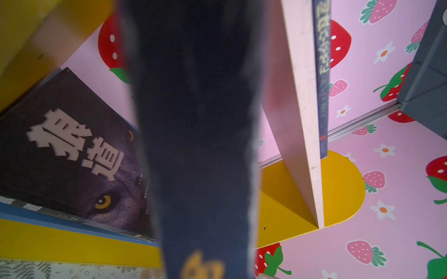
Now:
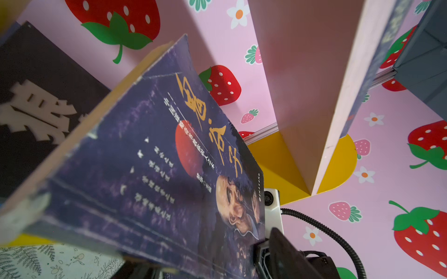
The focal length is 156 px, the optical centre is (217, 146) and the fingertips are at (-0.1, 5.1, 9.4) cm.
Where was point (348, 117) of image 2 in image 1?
[319, 137]
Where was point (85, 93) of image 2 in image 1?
[101, 120]
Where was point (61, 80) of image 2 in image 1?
[84, 109]
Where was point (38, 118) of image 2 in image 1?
[60, 138]
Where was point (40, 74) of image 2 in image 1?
[70, 105]
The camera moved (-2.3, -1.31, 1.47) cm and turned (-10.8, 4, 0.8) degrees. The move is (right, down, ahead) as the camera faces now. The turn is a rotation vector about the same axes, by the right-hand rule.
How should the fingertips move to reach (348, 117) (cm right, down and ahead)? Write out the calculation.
In image 1: (319, 137)
Lens distortion: small
Corrected for the turn = (319, 137) rotated by (10.8, -4, -0.8) degrees = (306, 106)
Disparity in x = 306 − 348 = -42 px
Pixels from centre = 306 − 217 = 89 px
Depth = (focal length × move right − pixels from centre × move ahead) / disparity = (156 × (-2.3) − 89 × 1.47) / (-42) = (-358.8 − 130.83) / (-42) = -489.63 / (-42) = 11.7 cm
Right of the camera = (x − centre x) × depth / focal length = (348 − 217) × 11.7 / 156 = 9.8 cm
Down from the camera = (y − centre y) × depth / focal length = (117 − 146) × 11.7 / 156 = -2.2 cm
Offset = (right, down, depth) − fingertips = (9.8, -2.2, 11.7) − (-0.1, 5.1, 9.4) = (9.9, -7.3, 2.3) cm
Would the fingertips close on that exact spot? no
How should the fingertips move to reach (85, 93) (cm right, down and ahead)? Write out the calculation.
In image 1: (101, 120)
Lens distortion: small
Corrected for the turn = (101, 120) rotated by (10.8, -4, -0.8) degrees = (76, 88)
Disparity in x = 76 − 85 = -9 px, too small to triangulate
Estimated depth ≈ 18.0 cm
Right of the camera ≈ -15.2 cm
Down from the camera ≈ -5.8 cm
Offset = (right, down, depth) − fingertips = (-15.2, -5.8, 18.0) − (-0.1, 5.1, 9.4) = (-15.1, -10.9, 8.6) cm
Would the fingertips close on that exact spot? no
